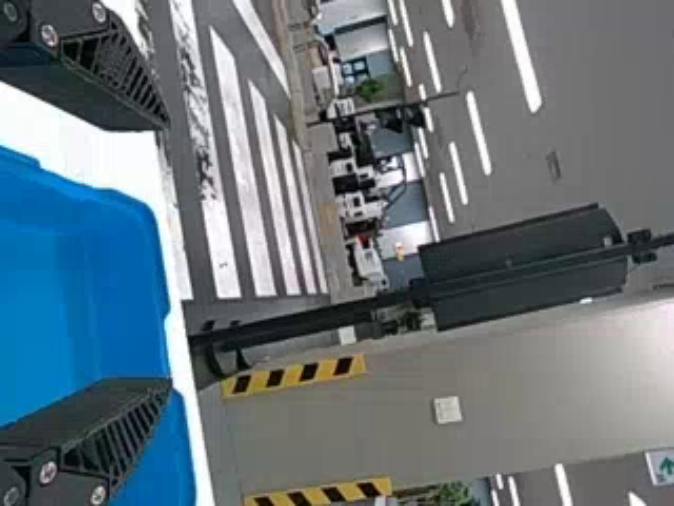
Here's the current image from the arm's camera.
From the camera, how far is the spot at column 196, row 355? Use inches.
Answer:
91.5 in.
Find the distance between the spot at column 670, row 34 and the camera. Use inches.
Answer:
94.2 in.
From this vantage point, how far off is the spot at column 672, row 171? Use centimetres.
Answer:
259.4 cm.
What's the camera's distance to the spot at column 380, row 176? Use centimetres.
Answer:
730.8 cm.
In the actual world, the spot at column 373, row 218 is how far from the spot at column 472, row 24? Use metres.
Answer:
3.036 m.
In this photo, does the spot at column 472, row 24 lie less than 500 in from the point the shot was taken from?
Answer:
Yep.
